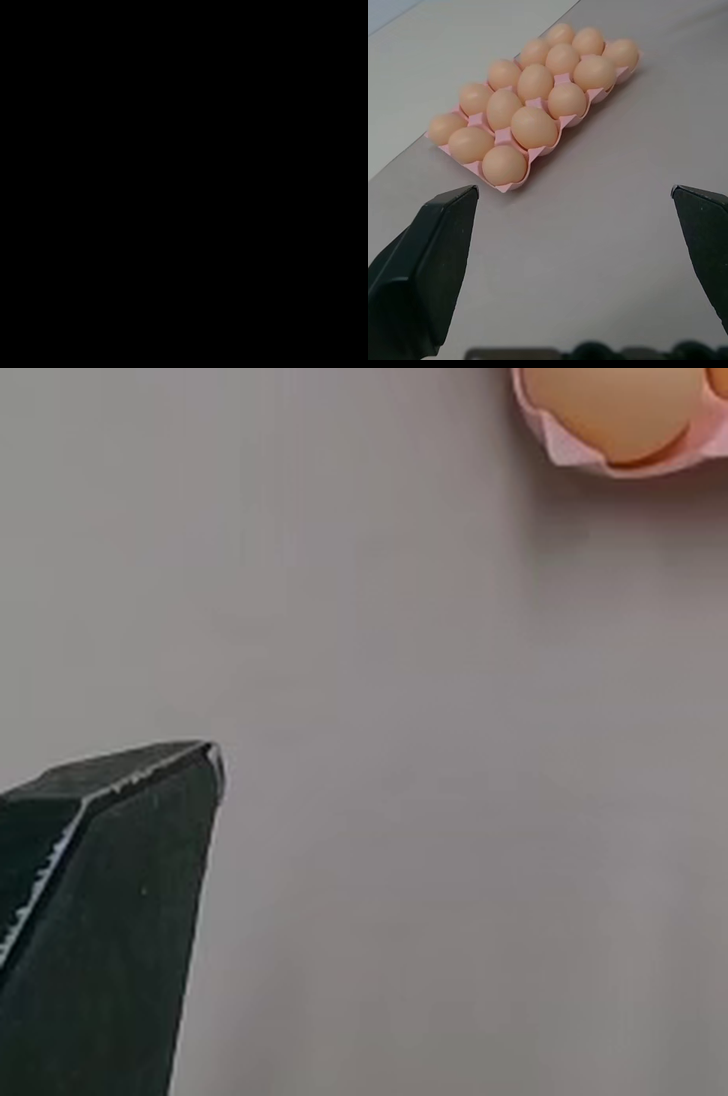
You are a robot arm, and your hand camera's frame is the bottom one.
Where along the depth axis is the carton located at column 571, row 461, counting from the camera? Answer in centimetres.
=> The carton located at column 571, row 461 sits about 25.1 centimetres away.
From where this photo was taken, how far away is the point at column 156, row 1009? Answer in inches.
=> Approximately 3.5 inches.
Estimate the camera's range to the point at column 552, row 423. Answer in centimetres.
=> Its depth is about 25.4 centimetres.
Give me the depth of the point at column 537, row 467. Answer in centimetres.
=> Close to 27.7 centimetres.
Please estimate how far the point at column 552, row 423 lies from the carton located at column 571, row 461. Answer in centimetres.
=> Roughly 0.9 centimetres in a straight line.
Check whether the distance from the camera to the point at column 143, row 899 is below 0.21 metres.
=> yes
